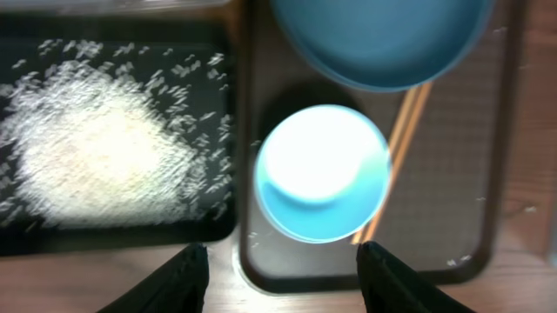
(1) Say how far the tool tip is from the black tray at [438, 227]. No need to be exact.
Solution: From the end effector fingertips to the black tray at [438, 227] it is 0.30 m.
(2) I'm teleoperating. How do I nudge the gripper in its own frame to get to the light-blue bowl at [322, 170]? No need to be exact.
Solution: Using the gripper's own axes, the move from the fingertips to the light-blue bowl at [322, 170] is 0.04 m to the right, 0.07 m down and 0.19 m forward.
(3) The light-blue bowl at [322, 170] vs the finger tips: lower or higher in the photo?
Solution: In the photo, the light-blue bowl at [322, 170] appears higher than the finger tips.
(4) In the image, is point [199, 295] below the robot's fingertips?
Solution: Yes.
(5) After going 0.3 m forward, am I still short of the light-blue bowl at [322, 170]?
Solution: No
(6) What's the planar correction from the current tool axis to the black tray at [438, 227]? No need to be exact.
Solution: The sideways and vertical offset from the gripper's axis to the black tray at [438, 227] is 0.18 m to the right and 0.14 m down.
